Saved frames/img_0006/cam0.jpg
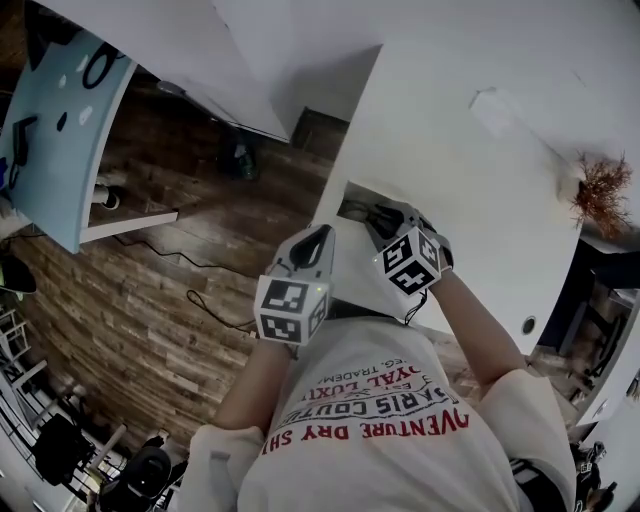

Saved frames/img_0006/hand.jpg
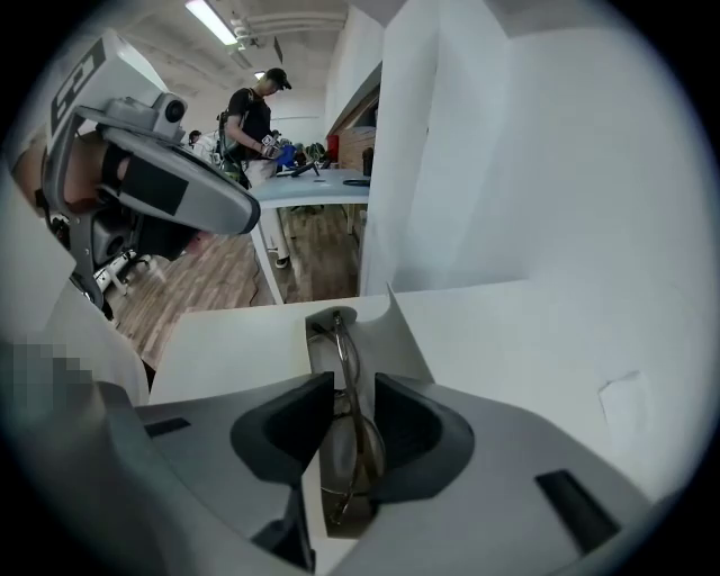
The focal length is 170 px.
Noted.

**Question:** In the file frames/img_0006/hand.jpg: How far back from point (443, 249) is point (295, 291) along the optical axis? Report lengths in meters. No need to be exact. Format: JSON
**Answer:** {"value_m": 0.80}

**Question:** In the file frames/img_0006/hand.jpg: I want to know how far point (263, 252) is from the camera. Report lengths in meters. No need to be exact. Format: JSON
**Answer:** {"value_m": 0.83}

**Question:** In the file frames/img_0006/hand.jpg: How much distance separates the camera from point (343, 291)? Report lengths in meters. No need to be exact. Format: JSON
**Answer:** {"value_m": 1.30}

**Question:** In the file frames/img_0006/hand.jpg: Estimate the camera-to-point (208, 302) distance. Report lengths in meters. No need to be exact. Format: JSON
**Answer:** {"value_m": 1.18}

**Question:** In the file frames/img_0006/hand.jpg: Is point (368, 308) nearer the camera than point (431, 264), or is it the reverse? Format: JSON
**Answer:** {"value": "point (368, 308)"}

